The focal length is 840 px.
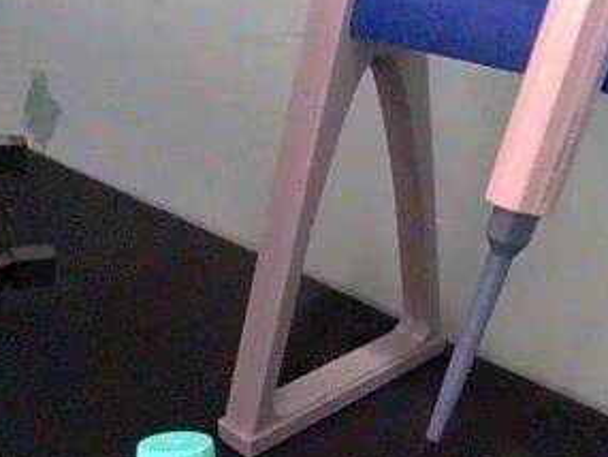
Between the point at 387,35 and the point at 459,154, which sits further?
the point at 459,154

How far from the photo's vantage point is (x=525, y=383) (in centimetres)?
49.1

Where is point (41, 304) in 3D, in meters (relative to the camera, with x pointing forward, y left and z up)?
(0.569, 0.176, -0.052)

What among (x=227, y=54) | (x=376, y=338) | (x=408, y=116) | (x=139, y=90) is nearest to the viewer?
(x=408, y=116)

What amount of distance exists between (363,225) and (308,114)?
19.6 cm

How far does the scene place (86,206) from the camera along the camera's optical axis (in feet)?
2.39

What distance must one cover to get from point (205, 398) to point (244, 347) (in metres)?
0.07

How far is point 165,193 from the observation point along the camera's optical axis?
28.47 inches

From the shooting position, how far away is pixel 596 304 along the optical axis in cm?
45.5

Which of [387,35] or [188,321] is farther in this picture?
[188,321]

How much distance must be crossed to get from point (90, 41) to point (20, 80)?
0.14 metres

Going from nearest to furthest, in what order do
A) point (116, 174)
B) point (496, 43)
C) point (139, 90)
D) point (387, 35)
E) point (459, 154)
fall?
point (496, 43) → point (387, 35) → point (459, 154) → point (139, 90) → point (116, 174)

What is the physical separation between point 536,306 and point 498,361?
49mm

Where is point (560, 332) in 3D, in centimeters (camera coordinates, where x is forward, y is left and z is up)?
(47.6, -14.8, -6.0)

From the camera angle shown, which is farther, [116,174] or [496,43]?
[116,174]

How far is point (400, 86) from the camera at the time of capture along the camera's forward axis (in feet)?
1.37

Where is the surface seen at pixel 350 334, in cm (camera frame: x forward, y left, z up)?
(54.2, -3.1, -6.9)

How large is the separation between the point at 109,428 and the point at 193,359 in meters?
0.08

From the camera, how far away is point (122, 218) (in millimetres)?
704

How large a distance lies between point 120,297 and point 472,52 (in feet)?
1.08

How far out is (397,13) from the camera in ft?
1.18

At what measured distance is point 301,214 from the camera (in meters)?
0.39

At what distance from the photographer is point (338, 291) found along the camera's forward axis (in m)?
0.60
